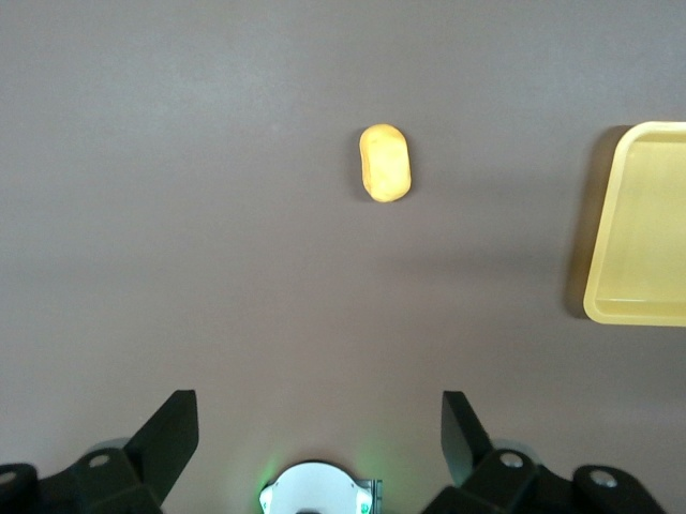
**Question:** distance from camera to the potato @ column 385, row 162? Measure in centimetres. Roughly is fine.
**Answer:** 49 cm

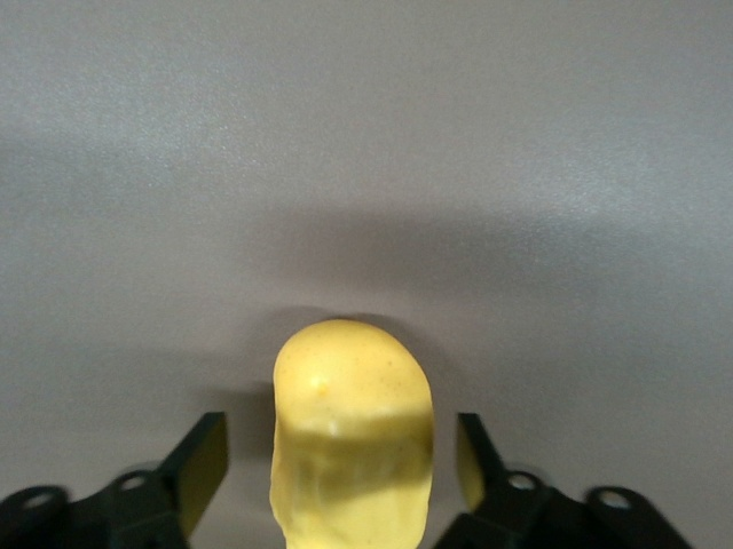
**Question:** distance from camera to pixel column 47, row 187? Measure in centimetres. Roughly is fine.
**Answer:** 16 cm

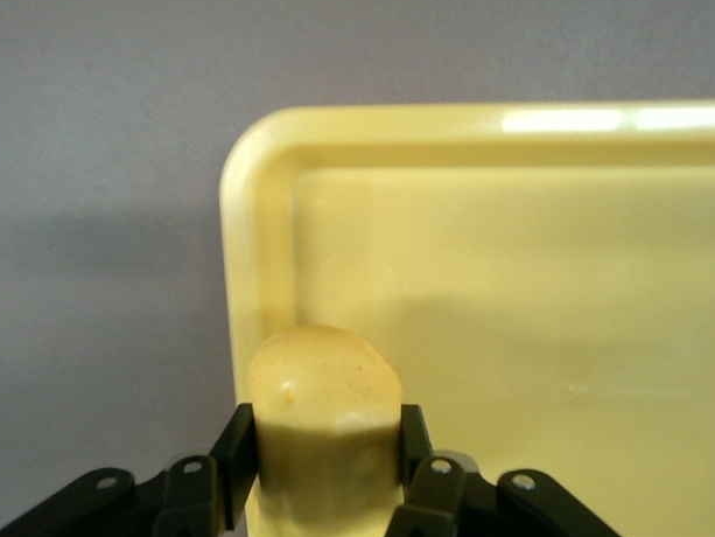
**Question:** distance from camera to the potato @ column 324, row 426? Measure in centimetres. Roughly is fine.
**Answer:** 13 cm

